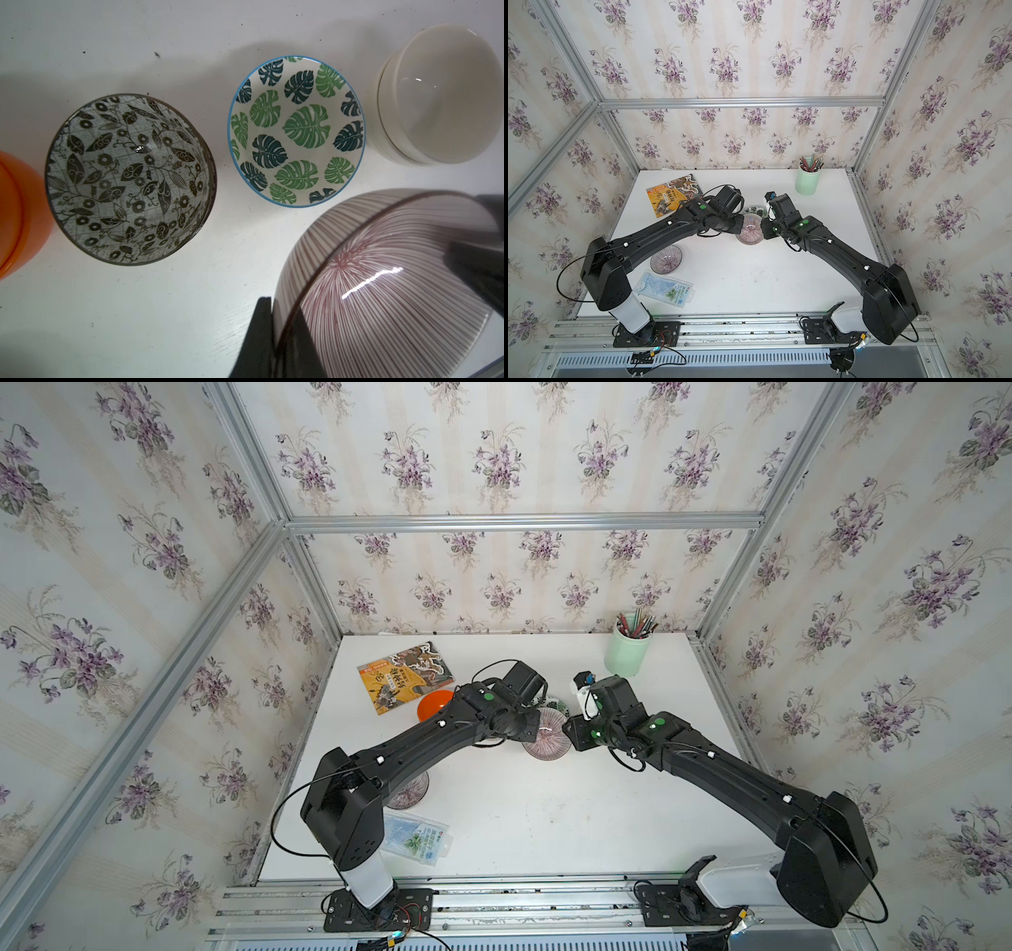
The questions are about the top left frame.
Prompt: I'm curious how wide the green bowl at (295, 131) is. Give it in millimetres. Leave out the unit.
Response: 121

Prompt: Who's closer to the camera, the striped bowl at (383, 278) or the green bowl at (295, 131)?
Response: striped bowl

